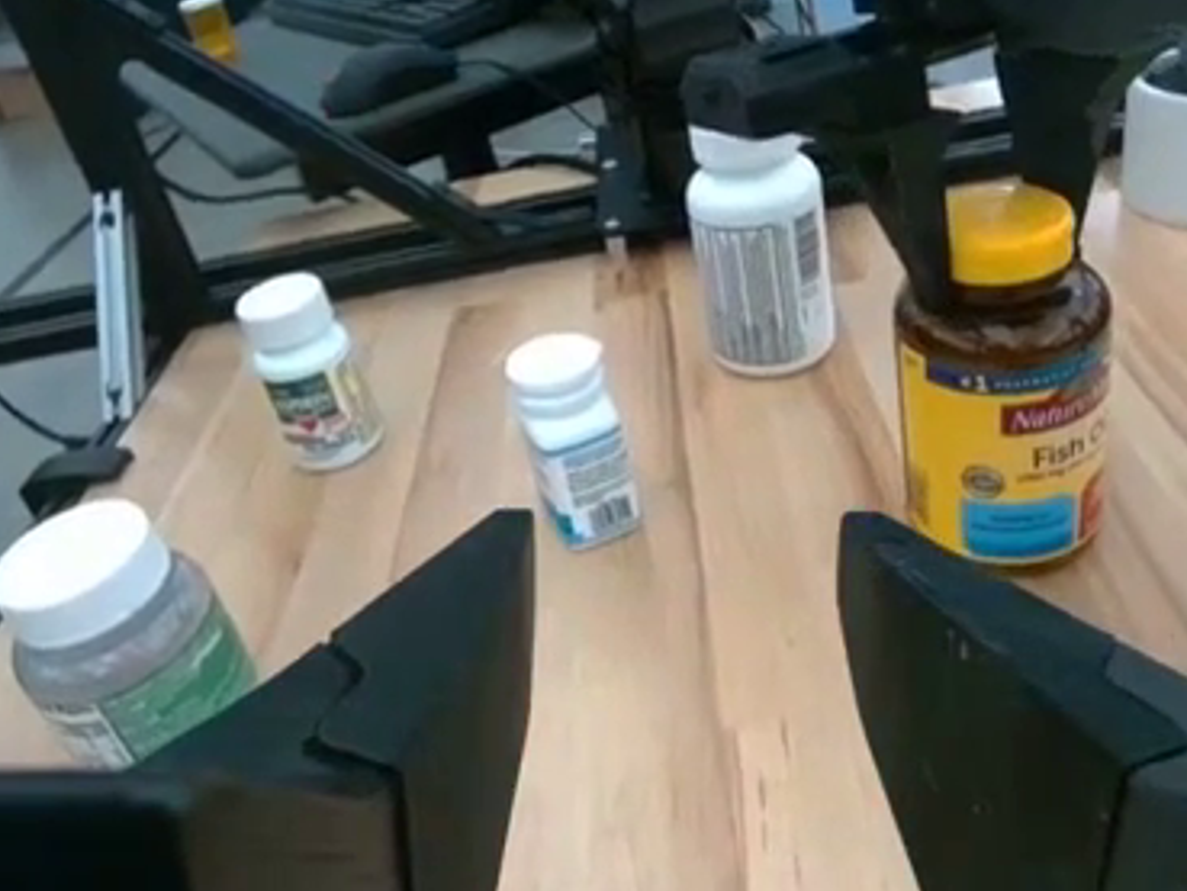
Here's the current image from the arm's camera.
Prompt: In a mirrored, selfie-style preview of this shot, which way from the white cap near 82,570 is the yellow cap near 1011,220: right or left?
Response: left

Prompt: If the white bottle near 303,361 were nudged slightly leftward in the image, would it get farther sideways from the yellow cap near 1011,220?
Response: yes

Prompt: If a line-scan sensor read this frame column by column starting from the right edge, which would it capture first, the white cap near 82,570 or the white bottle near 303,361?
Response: the white bottle

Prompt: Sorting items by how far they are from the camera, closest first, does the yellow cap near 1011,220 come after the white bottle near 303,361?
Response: no

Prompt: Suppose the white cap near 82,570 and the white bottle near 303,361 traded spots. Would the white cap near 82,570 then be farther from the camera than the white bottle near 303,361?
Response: yes

